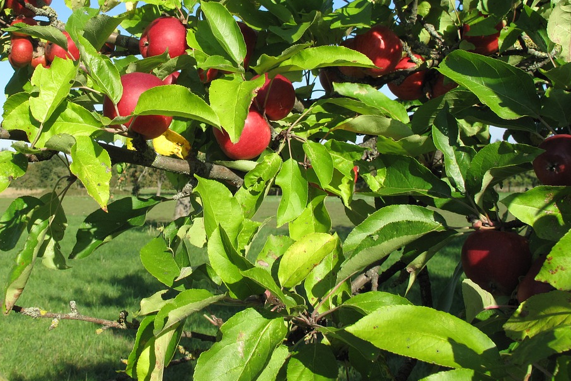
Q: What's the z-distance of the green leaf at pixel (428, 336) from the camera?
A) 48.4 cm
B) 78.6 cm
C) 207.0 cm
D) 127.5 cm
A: A) 48.4 cm
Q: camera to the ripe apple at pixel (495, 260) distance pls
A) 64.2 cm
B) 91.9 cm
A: A) 64.2 cm
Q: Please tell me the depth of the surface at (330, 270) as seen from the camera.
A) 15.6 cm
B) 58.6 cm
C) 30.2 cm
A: B) 58.6 cm
